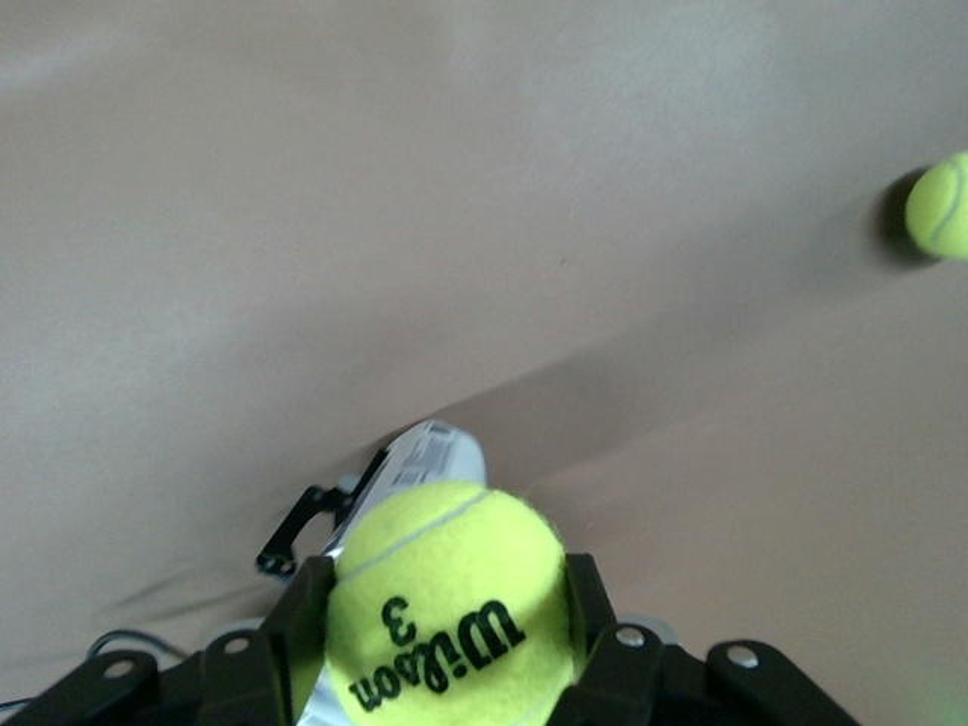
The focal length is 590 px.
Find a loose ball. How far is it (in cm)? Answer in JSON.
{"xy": [941, 203], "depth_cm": 36.4}
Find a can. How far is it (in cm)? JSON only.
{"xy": [421, 452], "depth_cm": 35.2}
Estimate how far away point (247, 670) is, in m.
0.10
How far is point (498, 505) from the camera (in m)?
0.16
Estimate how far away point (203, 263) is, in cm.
40.6
